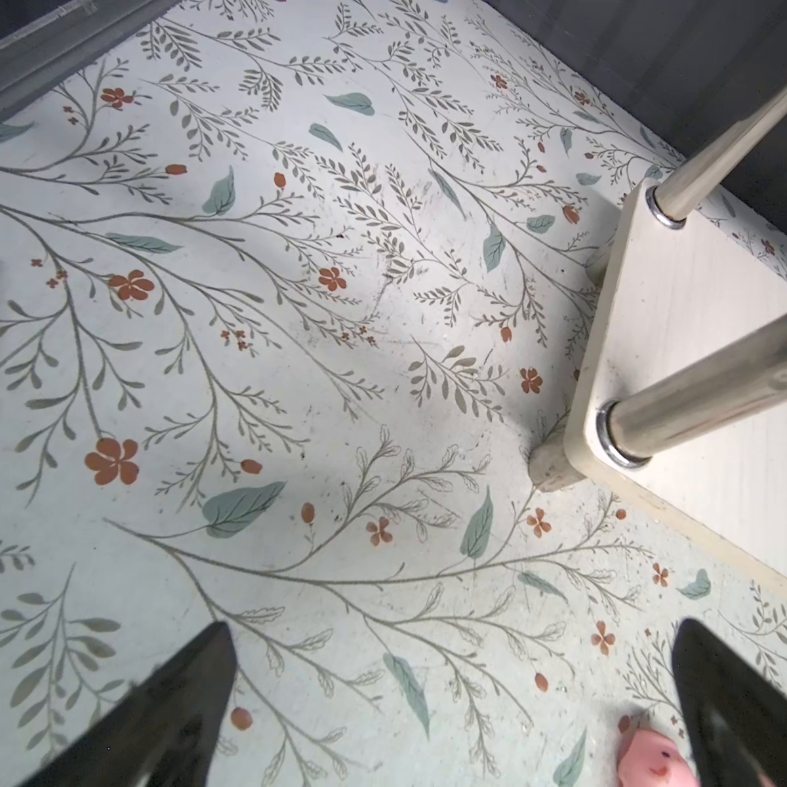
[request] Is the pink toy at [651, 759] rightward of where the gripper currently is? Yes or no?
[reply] yes
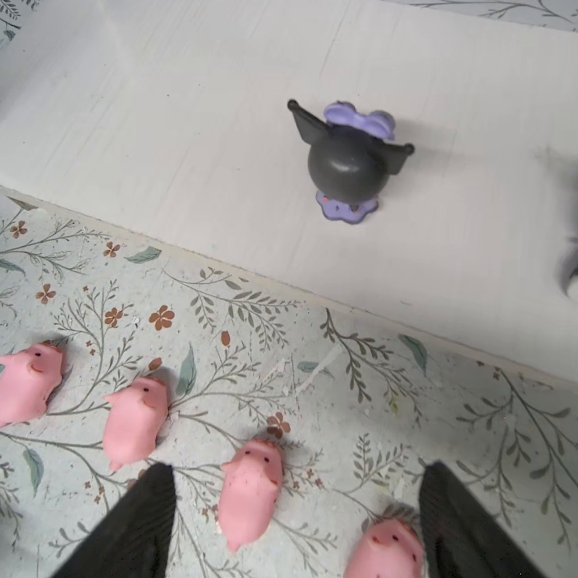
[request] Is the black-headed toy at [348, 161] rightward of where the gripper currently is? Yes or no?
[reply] yes
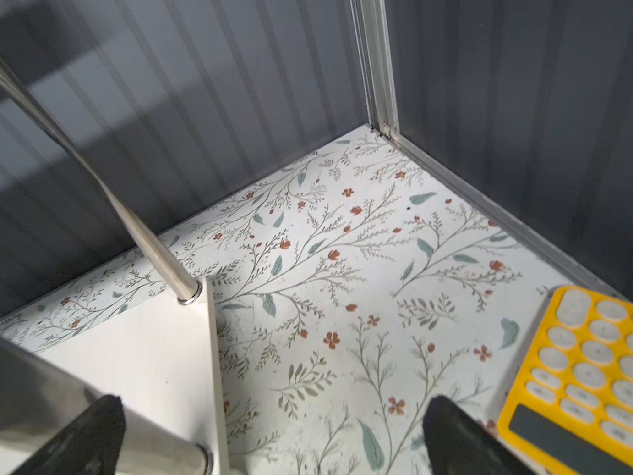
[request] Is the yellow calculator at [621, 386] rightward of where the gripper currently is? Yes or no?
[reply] yes
